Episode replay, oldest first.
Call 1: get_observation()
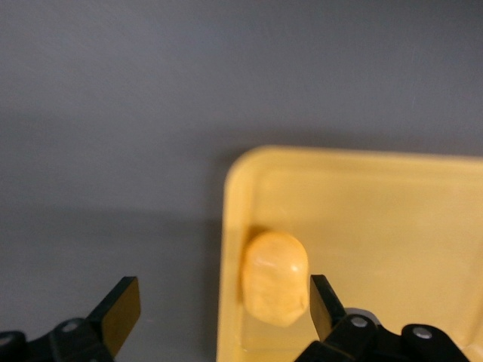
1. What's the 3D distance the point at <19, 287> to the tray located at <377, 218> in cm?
35.1 centimetres
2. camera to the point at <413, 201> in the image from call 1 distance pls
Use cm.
27.4 centimetres
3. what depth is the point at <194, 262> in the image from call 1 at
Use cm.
28.7 centimetres
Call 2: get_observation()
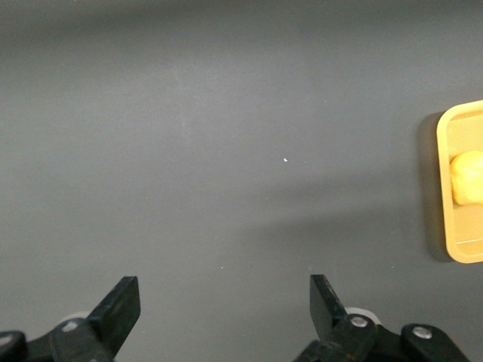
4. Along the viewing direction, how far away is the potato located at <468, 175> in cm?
44.3 centimetres
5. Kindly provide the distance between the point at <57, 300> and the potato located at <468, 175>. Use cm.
75.3 centimetres
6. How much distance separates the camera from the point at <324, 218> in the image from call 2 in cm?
51.2 centimetres
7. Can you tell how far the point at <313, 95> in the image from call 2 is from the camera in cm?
47.5 centimetres
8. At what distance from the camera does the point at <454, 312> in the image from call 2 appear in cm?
53.4 centimetres
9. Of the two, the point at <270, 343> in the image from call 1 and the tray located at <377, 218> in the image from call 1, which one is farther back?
The point at <270, 343> in the image from call 1
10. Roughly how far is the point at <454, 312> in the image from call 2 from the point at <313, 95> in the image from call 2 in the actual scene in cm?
47.4 centimetres
